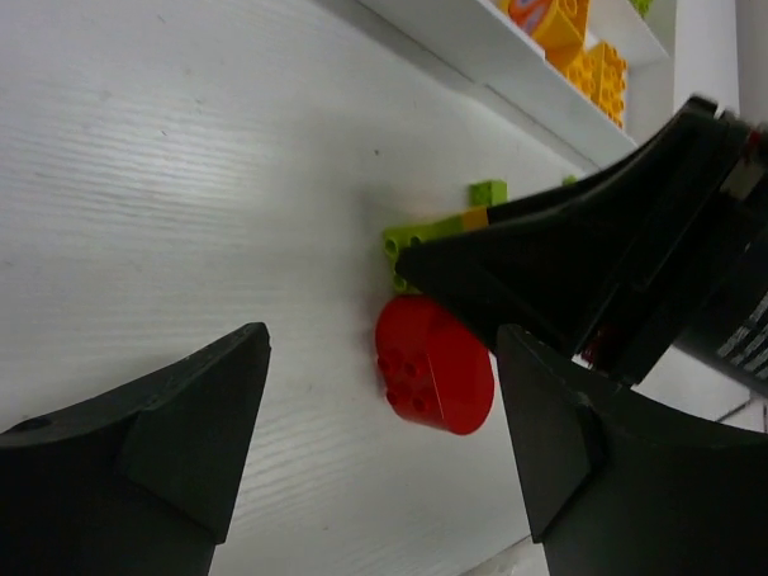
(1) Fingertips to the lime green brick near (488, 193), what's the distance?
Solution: 13.8 cm away.
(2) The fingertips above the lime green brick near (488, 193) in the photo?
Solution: No.
